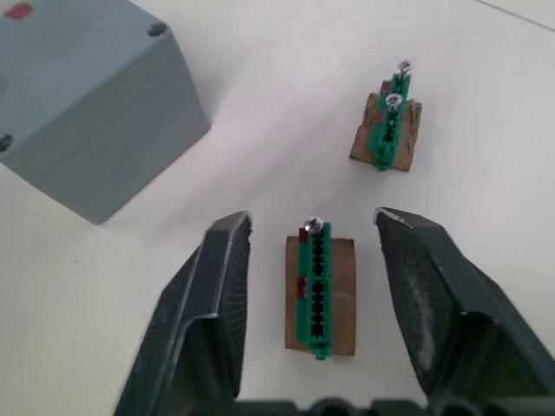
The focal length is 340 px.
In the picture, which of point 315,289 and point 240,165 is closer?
point 315,289

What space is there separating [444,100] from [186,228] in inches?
5.35

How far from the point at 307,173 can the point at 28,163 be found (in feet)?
0.34

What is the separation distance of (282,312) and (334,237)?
0.04m

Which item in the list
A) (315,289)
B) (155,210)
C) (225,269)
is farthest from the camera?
(155,210)

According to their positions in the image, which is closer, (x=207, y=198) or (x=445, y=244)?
(x=445, y=244)

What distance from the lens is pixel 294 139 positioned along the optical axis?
16.4cm

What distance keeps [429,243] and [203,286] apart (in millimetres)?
47

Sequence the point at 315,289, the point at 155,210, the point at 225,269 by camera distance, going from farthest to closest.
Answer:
the point at 155,210, the point at 315,289, the point at 225,269

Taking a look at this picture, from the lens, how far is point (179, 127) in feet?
0.49

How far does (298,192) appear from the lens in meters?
0.15

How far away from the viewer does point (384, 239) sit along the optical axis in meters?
0.10

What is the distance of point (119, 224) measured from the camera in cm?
15.2

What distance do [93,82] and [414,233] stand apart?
0.11m

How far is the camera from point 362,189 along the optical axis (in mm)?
148

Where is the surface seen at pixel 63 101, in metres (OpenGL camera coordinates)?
(-0.072, 0.035, -0.114)

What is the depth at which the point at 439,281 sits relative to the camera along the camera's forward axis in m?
0.06

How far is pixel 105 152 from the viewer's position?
0.419 feet

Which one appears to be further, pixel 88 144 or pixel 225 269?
pixel 88 144

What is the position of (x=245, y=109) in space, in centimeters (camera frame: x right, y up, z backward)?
(-1.6, 4.9, -17.5)

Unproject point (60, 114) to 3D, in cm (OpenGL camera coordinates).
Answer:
(-7.2, 3.0, -11.2)

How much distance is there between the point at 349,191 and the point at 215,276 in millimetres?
94

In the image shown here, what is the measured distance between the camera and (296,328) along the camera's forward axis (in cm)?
11.9
